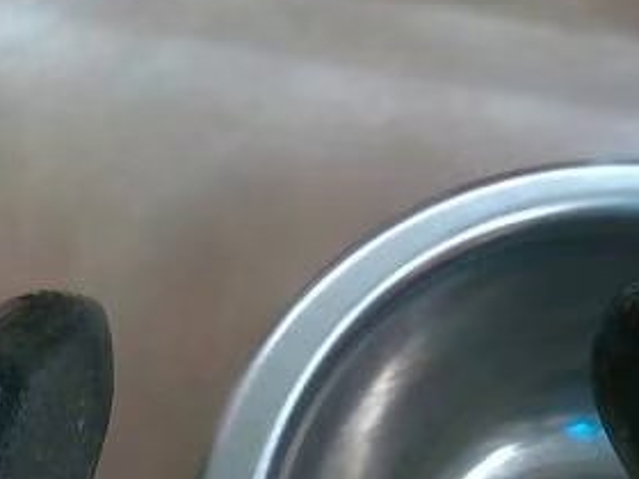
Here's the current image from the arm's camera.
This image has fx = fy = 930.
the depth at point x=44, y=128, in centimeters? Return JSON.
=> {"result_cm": 18.8}
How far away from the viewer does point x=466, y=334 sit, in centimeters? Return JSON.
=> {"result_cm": 13.3}
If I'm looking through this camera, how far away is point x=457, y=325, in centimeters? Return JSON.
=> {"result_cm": 13.2}
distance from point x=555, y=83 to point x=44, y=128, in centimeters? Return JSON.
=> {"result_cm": 11.0}
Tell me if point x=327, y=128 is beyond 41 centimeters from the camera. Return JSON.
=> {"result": false}
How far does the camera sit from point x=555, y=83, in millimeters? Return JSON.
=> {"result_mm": 204}
